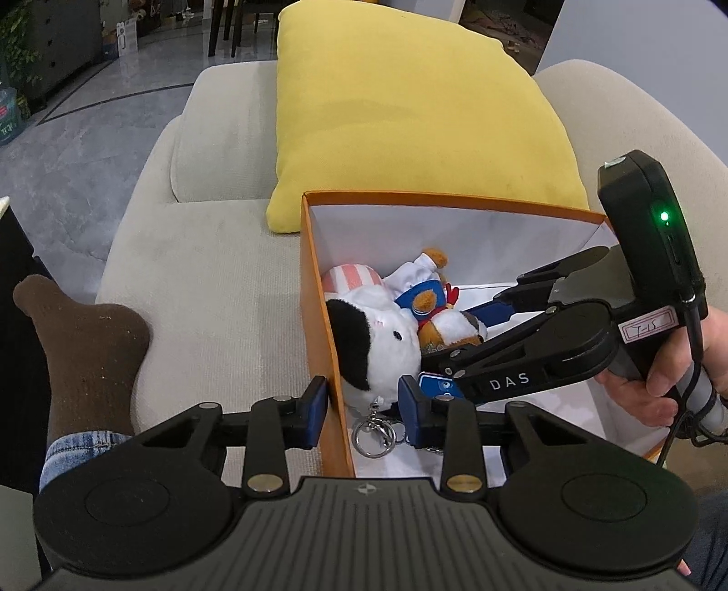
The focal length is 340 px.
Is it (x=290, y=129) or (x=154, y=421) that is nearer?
(x=154, y=421)

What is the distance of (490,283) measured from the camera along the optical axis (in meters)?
0.331

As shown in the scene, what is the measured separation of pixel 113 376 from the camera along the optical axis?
0.211 meters

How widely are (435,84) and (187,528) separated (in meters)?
0.411

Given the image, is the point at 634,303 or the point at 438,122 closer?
the point at 634,303

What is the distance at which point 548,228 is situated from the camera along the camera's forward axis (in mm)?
281

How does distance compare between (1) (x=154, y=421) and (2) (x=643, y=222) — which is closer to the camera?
(2) (x=643, y=222)

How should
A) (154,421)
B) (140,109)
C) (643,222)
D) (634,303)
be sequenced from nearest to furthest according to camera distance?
(643,222), (634,303), (154,421), (140,109)

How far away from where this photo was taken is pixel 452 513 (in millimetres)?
52

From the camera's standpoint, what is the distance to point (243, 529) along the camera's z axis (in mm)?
45

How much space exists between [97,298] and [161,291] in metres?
0.083

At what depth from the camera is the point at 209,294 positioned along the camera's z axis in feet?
0.948

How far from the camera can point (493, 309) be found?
0.778 ft

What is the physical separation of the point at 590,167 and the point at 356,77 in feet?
1.179

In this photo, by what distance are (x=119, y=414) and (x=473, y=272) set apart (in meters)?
0.335

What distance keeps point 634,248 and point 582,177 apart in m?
0.399

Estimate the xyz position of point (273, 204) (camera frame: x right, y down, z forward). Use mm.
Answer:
(-94, -96, 308)

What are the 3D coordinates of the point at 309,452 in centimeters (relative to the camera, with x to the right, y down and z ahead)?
(-4.4, 10.8, 22.5)

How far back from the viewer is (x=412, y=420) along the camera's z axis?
0.347ft

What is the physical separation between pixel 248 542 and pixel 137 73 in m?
2.339

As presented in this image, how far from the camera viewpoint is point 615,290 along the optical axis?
139 mm

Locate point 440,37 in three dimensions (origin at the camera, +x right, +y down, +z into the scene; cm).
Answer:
(9.3, -35.1, 33.6)

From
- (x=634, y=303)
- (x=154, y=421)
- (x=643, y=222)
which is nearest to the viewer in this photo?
(x=643, y=222)
